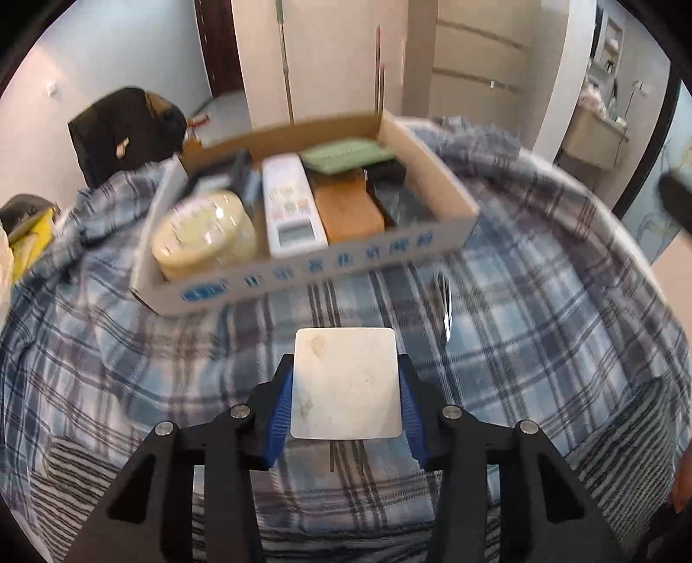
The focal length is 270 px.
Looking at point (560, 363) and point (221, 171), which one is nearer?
point (560, 363)

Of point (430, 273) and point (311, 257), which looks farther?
point (430, 273)

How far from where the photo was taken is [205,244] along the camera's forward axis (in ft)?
0.447

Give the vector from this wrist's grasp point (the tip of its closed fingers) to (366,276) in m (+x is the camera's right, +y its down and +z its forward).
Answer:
(0.014, -0.045, 0.049)

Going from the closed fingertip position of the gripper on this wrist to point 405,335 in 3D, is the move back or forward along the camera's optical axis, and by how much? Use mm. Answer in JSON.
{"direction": "forward", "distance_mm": 27}

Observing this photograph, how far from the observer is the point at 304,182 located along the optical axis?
21.4 centimetres

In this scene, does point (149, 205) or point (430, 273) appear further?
point (149, 205)

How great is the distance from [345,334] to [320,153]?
187mm

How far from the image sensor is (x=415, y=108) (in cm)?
111.3

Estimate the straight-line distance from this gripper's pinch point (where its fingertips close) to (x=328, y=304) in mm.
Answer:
48

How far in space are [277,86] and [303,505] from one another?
5.568 feet

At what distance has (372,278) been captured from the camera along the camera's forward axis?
18.0cm

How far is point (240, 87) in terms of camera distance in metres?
2.865

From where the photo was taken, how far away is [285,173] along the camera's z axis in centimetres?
22.4

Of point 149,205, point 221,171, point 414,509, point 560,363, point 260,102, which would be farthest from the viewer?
point 260,102

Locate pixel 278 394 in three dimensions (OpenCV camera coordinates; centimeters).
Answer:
(-2.4, 3.6, 8.8)

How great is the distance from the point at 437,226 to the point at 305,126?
0.187 metres

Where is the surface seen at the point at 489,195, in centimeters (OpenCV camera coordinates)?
(14.8, -10.0, 23.3)

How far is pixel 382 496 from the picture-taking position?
106 mm

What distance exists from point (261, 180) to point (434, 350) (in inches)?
8.12

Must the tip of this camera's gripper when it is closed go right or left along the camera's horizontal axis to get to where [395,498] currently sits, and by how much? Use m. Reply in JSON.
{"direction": "right", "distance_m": 0.026}

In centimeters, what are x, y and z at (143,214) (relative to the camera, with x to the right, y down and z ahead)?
(-23.5, -9.1, 23.4)

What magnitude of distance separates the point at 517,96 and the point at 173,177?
1464mm

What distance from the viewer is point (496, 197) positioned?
0.760 feet

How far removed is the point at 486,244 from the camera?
19.8cm

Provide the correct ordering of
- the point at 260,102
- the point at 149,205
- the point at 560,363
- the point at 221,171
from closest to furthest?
1. the point at 560,363
2. the point at 221,171
3. the point at 149,205
4. the point at 260,102

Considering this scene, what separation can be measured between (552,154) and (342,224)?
184.5 centimetres
